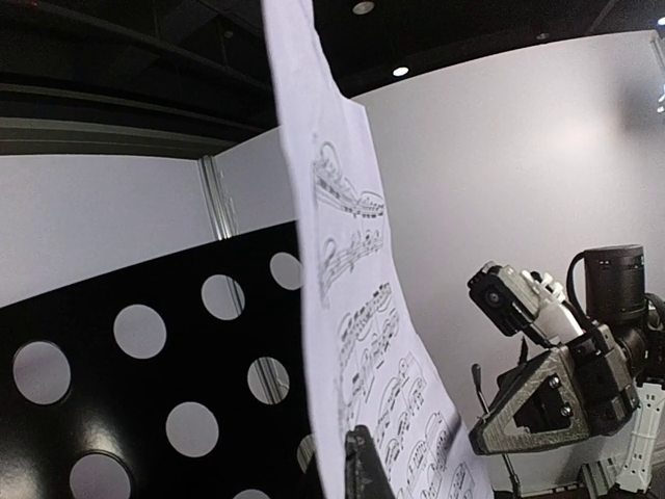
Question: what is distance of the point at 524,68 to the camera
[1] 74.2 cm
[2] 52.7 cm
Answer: 2

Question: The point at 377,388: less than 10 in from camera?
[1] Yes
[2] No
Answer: 1

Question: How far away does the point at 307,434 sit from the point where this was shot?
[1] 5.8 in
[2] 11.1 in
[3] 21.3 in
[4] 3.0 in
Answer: 1

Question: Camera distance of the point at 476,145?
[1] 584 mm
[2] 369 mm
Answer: 1

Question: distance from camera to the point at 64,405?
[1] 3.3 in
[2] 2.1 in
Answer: 1

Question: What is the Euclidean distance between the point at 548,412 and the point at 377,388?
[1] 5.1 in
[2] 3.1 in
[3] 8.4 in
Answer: 1

